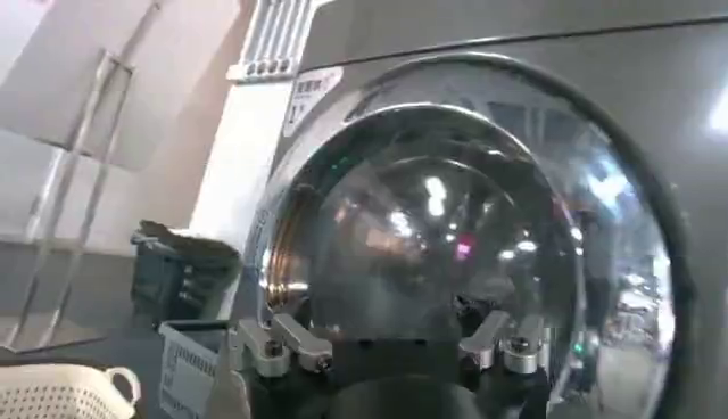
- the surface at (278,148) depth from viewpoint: 65.5 centimeters
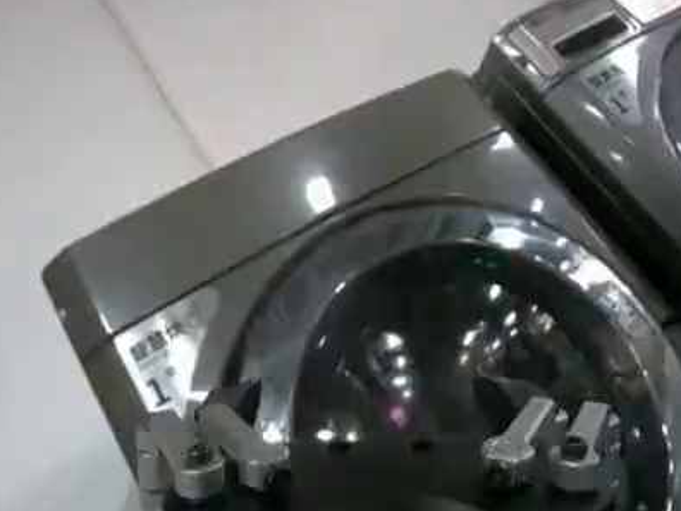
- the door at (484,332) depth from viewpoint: 71.6 centimeters
